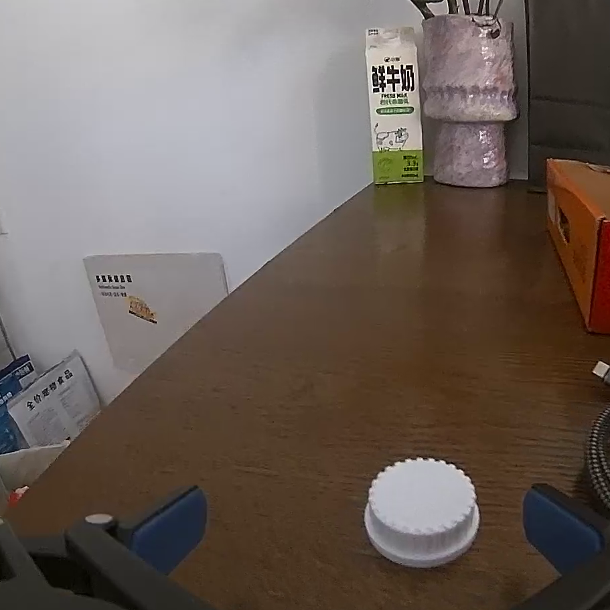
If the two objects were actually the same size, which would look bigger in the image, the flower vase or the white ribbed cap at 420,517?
the white ribbed cap
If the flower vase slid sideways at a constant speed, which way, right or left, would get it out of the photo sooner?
right
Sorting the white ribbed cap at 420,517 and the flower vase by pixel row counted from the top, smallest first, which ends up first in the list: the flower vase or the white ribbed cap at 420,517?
the flower vase
